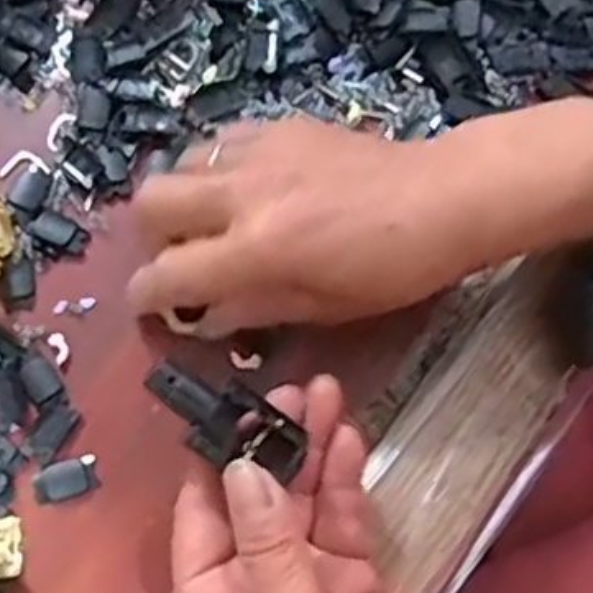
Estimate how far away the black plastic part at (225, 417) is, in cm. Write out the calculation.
Edge pixels: (151, 370), (296, 474)
Physical size ≈ 5.6 cm
Size in the image = √((296 - 151)² + (474 - 370)²) = 178 px
Focal length ≈ 920 px
Distance = focal length · physical size / size in the image = 920 · 5.6 / 178 = 28.9 cm
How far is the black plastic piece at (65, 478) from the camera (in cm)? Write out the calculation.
Edge pixels: (34, 487), (95, 473)
Physical size ≈ 2.4 cm
Size in the image = √((95 - 34)² + (487 - 473)²) = 63 px
Distance = focal length · physical size / size in the image = 920 · 2.4 / 63 = 35.0 cm
